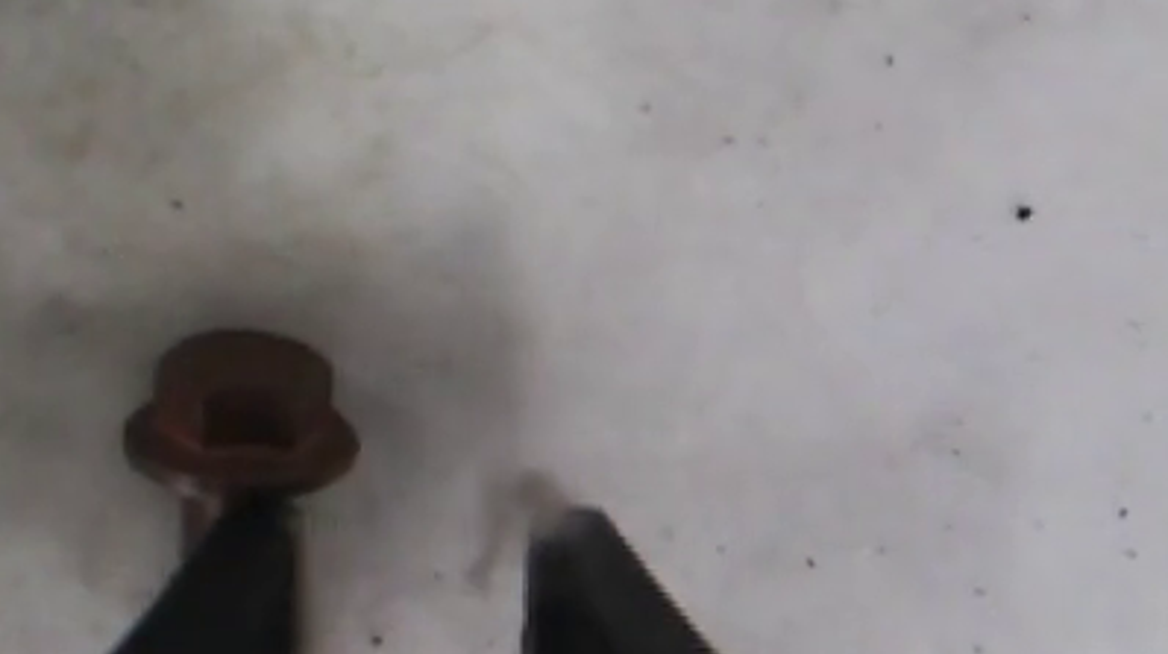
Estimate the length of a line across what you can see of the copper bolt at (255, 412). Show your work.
Actual span: about 1.9 cm
Opposite edges: (124, 448), (333, 391)
Apparent span = sqrt((333 - 124)^2 + (448 - 391)^2) = 217 px
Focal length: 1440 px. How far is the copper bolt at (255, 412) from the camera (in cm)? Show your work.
Depth = focal length * actual span / apparent span = 1440 * 1.9 / 217 = 12.6 cm
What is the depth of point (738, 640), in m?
0.147
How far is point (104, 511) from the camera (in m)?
0.137
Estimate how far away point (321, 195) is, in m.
0.134
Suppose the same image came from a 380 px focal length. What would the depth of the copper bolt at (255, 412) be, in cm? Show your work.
Depth = focal length * actual span / apparent span = 380 * 1.9 / 217 = 3.3 cm
